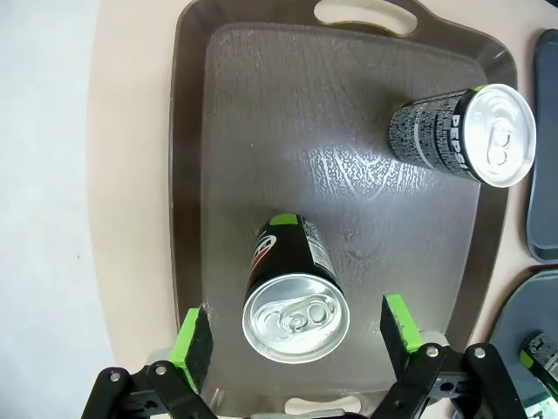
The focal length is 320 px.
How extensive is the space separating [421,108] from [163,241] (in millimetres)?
226

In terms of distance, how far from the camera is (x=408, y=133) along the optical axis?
19.2cm

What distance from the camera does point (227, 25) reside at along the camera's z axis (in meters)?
0.22

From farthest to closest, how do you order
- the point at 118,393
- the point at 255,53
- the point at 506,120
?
the point at 255,53, the point at 506,120, the point at 118,393

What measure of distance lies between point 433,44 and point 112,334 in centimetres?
41.5

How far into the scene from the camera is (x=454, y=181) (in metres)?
0.25

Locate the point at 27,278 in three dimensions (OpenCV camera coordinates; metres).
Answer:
(-0.287, 0.074, 0.274)

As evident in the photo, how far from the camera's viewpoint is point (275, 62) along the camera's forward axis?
0.740 feet

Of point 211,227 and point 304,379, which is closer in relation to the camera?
point 211,227

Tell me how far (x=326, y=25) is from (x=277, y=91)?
0.07m

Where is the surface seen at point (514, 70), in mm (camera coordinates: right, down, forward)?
(208, -126, 201)

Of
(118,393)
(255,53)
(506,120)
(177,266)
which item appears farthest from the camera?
(177,266)

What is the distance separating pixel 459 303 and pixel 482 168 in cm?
20.5

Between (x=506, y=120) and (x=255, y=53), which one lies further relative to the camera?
(x=255, y=53)

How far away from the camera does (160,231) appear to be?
259 mm

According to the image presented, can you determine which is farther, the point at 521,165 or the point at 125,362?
the point at 125,362

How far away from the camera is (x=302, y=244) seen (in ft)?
0.59

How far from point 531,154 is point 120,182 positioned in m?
0.29

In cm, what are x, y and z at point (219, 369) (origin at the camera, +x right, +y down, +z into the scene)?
(-6.1, 16.0, 29.5)

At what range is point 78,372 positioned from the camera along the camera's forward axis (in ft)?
1.01

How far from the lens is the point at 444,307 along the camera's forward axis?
281 mm

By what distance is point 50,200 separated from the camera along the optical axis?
251 mm
